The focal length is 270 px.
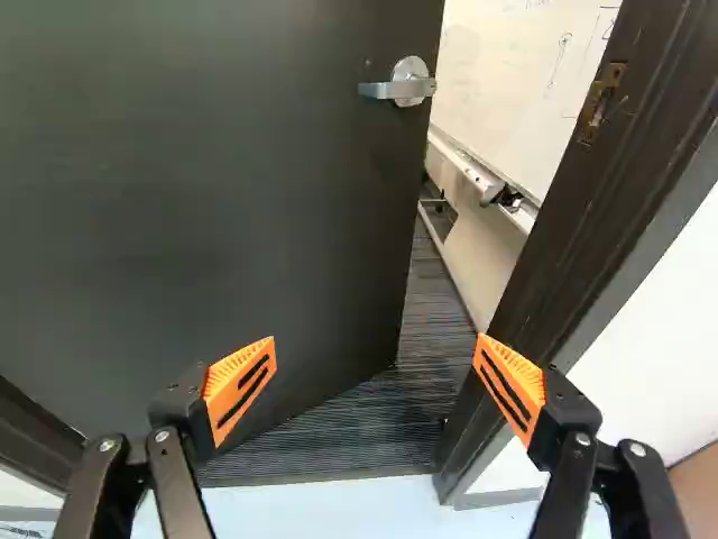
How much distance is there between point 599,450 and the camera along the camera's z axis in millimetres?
102

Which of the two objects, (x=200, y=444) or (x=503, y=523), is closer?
(x=200, y=444)

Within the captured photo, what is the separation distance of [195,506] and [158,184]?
1.580 feet

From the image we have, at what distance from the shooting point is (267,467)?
2.728 feet

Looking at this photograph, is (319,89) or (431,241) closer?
(319,89)

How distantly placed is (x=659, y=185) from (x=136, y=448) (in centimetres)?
37.7

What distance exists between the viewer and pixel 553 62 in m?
0.715

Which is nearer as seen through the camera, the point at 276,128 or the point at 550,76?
the point at 276,128

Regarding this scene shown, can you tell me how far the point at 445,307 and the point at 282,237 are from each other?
1091 mm

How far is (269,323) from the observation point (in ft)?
2.236

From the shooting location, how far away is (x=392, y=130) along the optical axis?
0.577 meters

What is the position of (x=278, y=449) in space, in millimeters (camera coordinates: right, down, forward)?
(-297, 564, 890)

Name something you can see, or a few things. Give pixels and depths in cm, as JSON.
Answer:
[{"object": "door", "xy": [201, 225], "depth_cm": 47.8}, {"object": "handle", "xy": [393, 90], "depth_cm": 49.2}]

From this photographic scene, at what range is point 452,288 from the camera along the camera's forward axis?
157.4cm

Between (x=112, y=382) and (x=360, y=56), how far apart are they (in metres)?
0.786

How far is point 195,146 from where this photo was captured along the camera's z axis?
41.4 centimetres

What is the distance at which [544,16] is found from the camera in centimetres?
72.8

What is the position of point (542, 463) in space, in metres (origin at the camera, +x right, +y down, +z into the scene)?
(0.075, 0.079, 0.113)
